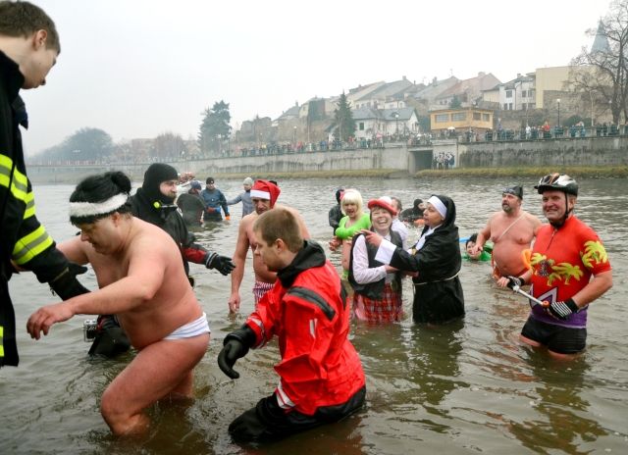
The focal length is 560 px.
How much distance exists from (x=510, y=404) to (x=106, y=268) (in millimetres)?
3367

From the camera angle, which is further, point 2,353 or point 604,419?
point 604,419

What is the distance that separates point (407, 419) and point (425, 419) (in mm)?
140

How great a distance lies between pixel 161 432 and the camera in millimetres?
4215

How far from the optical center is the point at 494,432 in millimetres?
4176

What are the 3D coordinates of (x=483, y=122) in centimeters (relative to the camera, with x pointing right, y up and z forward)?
(2314, 1442, 7719)

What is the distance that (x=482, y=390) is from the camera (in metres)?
4.99

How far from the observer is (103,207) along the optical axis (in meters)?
3.52

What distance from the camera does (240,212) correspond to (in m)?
26.7

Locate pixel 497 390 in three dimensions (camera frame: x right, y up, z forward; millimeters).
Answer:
(1620, -1439, 4973)

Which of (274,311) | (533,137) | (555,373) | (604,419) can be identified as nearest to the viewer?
(274,311)

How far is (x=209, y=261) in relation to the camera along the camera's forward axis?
5551mm

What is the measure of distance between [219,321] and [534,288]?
14.1ft

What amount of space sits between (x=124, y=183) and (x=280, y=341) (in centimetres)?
147

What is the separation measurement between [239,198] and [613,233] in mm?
10345

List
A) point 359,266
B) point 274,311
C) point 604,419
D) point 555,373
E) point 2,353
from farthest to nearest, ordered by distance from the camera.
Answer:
1. point 359,266
2. point 555,373
3. point 604,419
4. point 274,311
5. point 2,353

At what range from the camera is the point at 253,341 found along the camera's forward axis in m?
3.61

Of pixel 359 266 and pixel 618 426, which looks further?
pixel 359 266

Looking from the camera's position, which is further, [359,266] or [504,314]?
[504,314]

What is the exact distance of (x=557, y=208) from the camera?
514 cm

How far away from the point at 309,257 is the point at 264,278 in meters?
3.07

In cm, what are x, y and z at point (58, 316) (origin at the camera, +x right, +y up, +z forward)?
(-129, -45, 285)

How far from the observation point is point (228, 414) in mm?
4625
